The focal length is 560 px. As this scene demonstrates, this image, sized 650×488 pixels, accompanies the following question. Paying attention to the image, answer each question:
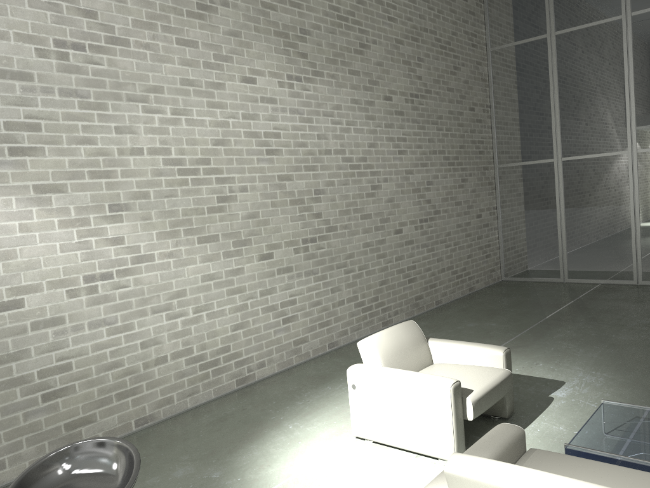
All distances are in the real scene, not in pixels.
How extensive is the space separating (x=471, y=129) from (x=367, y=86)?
2826mm

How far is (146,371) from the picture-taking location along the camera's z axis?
4640mm

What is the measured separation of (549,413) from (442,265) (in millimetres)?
4295

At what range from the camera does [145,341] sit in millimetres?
4637

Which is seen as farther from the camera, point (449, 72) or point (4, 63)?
point (449, 72)

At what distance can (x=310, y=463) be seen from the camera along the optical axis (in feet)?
12.3

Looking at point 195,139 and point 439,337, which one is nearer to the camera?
point 195,139

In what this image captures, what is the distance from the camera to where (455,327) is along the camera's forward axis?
6983 mm

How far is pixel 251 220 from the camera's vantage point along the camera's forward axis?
554 cm

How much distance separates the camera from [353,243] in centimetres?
676

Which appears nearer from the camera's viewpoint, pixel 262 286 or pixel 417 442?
pixel 417 442

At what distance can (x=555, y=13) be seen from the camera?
8.86 m

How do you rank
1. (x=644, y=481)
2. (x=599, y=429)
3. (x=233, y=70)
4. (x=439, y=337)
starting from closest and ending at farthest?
(x=644, y=481) → (x=599, y=429) → (x=233, y=70) → (x=439, y=337)

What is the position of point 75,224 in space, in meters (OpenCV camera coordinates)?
(-1.87, -0.14, 4.21)

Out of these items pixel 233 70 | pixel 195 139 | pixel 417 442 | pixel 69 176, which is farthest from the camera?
pixel 233 70

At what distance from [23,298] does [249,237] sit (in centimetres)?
214

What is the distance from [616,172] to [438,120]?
9.34ft

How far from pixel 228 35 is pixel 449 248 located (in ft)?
15.5

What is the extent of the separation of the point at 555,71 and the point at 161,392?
7679mm

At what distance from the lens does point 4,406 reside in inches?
151

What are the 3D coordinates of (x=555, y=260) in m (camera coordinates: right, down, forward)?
(3.81, 0.27, 9.33)

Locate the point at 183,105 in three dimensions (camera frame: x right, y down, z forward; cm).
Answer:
(-124, -122, 495)

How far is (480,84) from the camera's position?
31.0 ft
